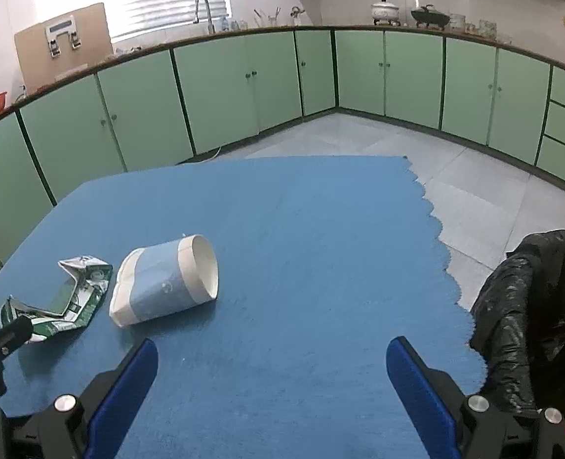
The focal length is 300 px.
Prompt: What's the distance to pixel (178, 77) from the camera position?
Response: about 143.9 cm

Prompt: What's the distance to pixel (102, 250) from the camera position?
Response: about 29.6 cm

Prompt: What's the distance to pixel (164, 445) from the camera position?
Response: about 13.2 cm

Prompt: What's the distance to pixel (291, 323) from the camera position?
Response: about 19.9 cm

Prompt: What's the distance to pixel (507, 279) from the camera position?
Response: about 18.4 cm

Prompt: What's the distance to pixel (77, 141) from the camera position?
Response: about 120.3 cm

